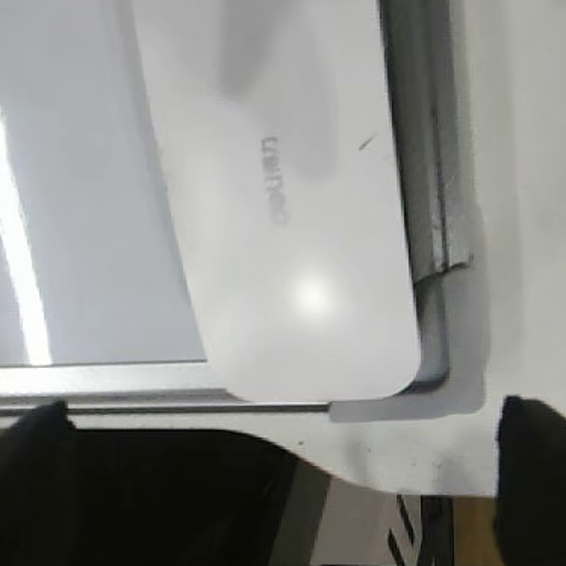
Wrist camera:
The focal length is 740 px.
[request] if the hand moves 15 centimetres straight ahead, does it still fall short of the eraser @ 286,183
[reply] no
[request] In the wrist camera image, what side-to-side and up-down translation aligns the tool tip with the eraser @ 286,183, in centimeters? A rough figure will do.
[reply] 0 right and 2 up
